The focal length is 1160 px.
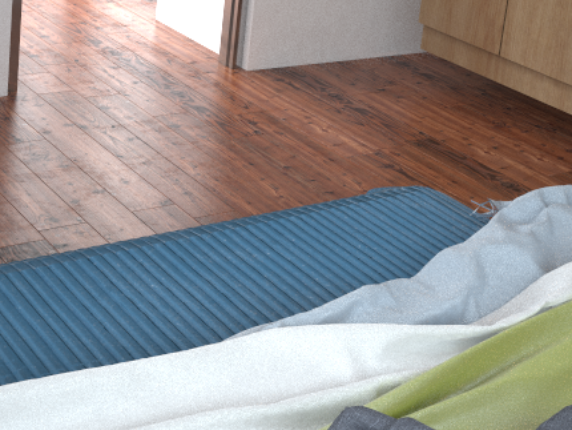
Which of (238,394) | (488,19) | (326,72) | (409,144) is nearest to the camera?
(238,394)

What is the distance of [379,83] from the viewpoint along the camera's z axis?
439 centimetres

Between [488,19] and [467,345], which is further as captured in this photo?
[488,19]

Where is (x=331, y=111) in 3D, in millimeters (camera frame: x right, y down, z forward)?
(159, -358, 4032)

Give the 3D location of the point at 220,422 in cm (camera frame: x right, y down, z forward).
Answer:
(-9, 28, 169)

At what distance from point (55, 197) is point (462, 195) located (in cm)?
118

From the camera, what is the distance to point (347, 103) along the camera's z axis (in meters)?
4.13

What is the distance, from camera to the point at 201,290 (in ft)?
7.01

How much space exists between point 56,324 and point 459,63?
2.63 meters

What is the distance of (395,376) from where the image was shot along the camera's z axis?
71.3 inches

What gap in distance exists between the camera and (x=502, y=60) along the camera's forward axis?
4108 millimetres

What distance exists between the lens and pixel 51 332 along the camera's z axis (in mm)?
1957

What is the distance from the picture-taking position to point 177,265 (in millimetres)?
2214

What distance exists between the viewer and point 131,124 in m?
3.71

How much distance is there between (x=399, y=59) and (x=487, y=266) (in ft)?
8.61

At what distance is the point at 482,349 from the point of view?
1.88 meters

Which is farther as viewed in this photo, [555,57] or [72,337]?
[555,57]

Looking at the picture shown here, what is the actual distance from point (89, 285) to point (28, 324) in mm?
162

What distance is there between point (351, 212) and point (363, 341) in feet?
2.21

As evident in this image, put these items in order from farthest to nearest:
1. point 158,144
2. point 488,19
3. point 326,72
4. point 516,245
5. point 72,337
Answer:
1. point 326,72
2. point 488,19
3. point 158,144
4. point 516,245
5. point 72,337

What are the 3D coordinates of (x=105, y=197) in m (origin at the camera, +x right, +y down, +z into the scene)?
(-0.49, -0.05, 3.18)

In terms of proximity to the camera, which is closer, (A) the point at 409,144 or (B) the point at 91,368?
(B) the point at 91,368

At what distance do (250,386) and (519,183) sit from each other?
2.00m
